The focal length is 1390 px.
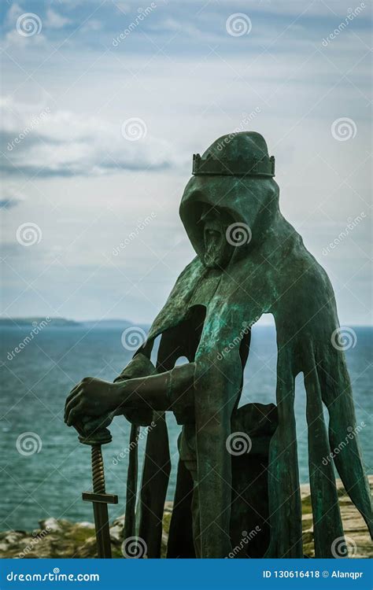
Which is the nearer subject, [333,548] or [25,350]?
[333,548]

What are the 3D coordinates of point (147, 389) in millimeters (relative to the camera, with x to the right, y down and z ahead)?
(-297, 723, 10562)

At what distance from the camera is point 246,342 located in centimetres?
1109

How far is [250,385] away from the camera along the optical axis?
46125 millimetres

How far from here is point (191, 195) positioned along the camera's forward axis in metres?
10.8

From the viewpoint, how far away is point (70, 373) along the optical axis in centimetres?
5788

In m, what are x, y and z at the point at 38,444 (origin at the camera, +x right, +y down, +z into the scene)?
(-2.85, 2.88, 26.61)

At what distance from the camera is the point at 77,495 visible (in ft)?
109

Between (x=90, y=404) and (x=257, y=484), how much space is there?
1440 mm

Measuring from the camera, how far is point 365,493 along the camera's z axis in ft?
34.9

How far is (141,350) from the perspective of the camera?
1133 cm

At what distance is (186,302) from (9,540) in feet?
18.7

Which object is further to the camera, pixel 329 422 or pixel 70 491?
pixel 70 491

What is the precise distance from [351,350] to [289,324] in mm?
40498

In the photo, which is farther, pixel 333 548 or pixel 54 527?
pixel 54 527

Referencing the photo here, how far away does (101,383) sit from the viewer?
10.6m

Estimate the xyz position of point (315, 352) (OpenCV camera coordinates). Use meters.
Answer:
(0.97, 0.43, 10.41)

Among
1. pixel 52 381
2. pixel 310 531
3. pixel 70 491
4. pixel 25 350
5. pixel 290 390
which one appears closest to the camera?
pixel 290 390

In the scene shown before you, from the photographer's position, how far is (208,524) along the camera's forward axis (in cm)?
1028

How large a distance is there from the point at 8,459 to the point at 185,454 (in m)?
25.8

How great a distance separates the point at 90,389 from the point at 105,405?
0.57 ft

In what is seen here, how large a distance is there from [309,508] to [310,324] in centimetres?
443

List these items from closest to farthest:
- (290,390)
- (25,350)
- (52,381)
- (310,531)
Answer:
(290,390) < (310,531) < (52,381) < (25,350)
